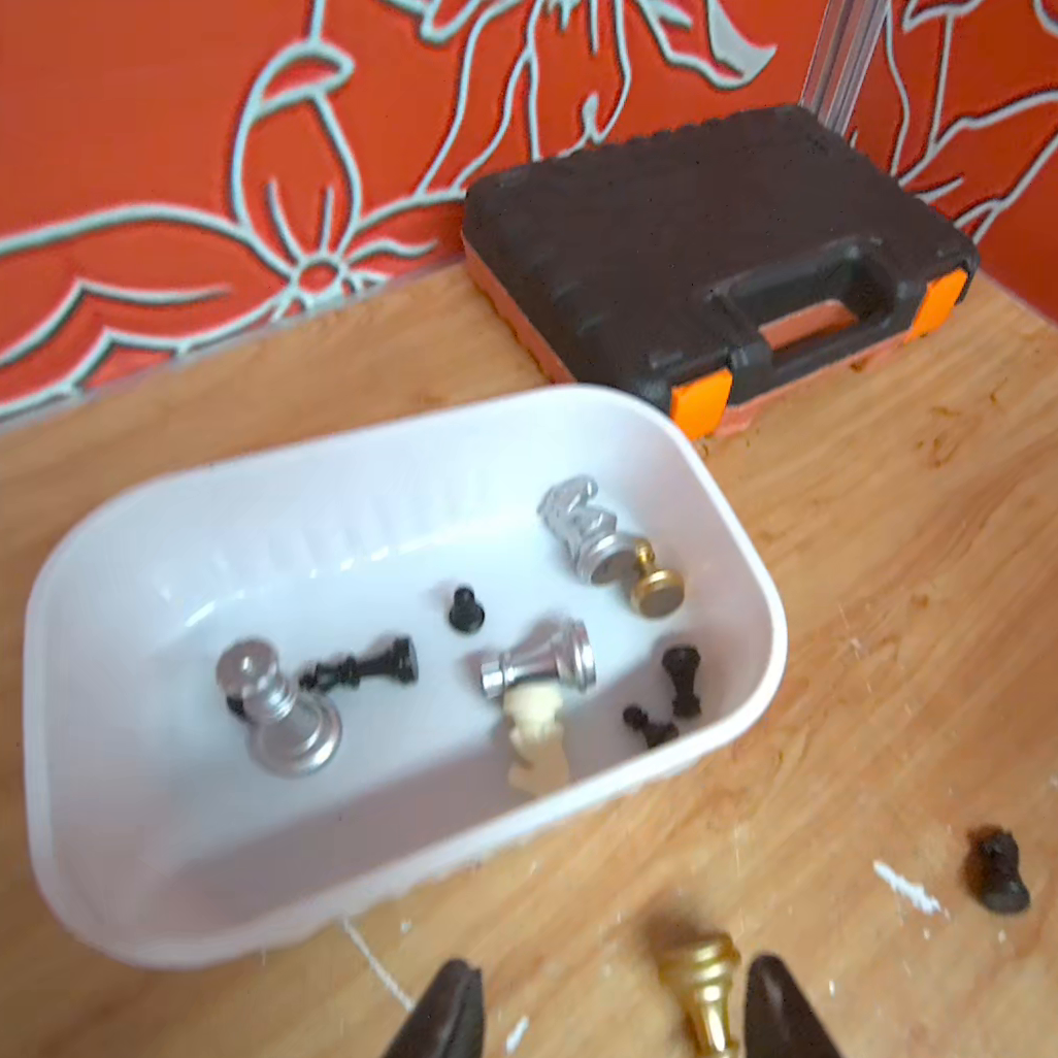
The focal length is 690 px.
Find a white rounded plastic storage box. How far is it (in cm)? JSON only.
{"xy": [312, 548], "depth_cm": 30.2}
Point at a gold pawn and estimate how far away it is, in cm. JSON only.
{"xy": [704, 964], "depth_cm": 23.2}
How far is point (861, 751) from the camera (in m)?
0.307
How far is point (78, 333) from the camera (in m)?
0.360
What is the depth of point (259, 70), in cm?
34.0
